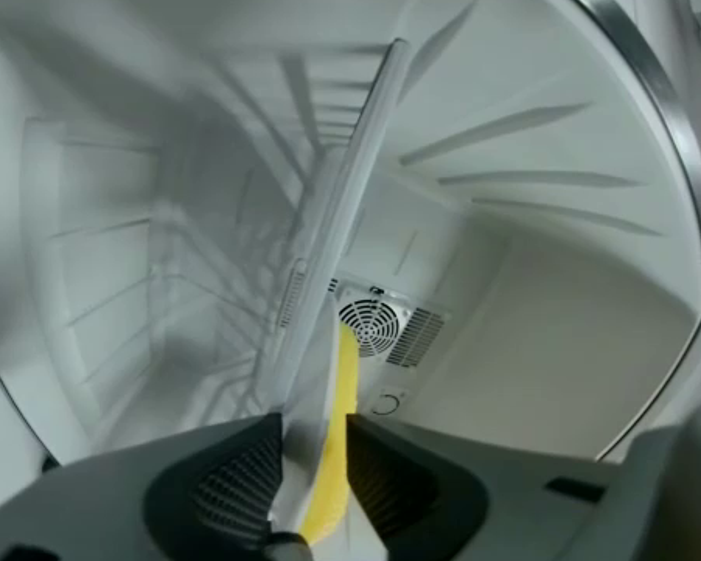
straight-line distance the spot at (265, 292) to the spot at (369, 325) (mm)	127
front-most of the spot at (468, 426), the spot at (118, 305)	spot at (118, 305)
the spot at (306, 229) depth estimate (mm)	236
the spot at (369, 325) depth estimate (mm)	271
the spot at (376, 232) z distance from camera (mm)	246
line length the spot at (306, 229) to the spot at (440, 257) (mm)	150
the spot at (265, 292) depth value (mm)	257
